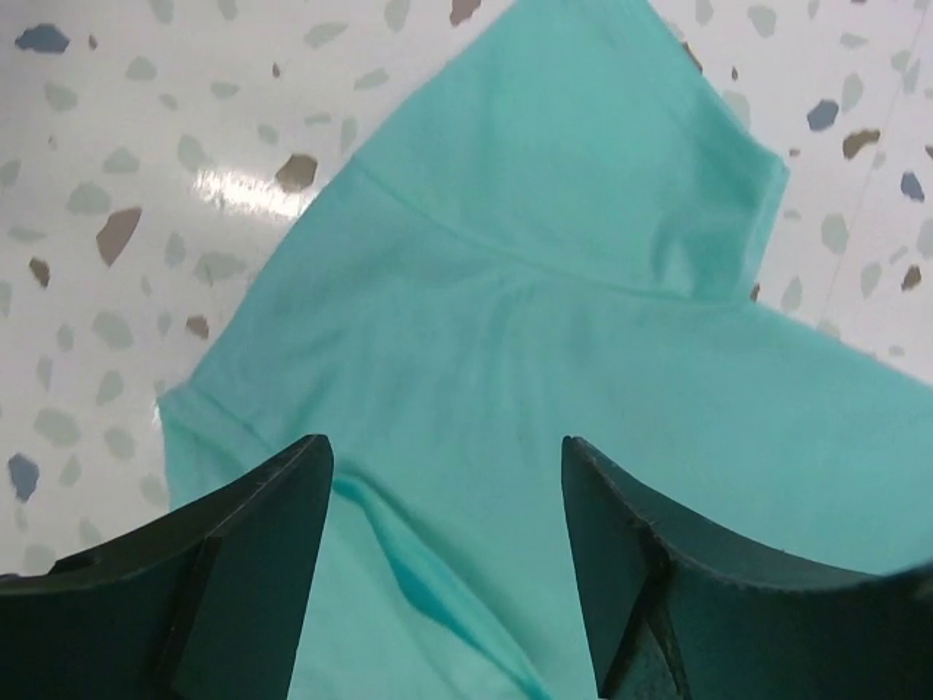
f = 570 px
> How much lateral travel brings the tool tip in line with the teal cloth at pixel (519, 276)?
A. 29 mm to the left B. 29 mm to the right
B
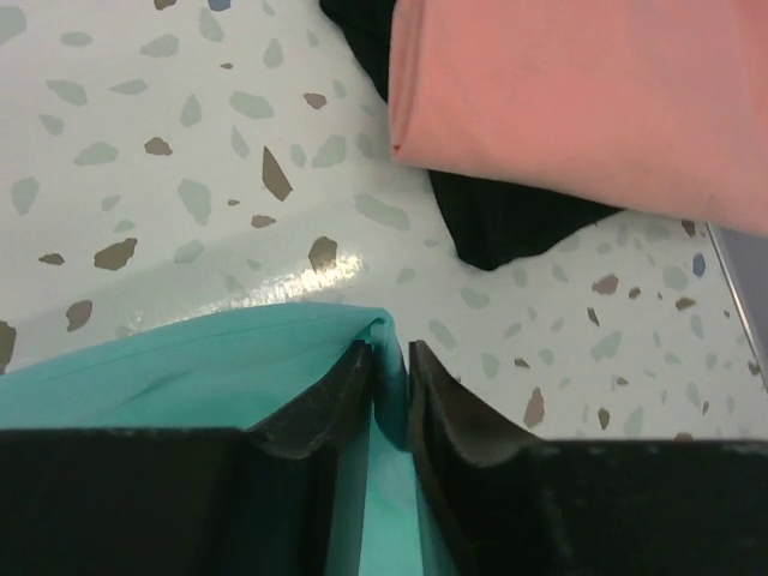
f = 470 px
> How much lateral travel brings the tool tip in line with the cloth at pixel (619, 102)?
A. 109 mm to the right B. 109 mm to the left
A
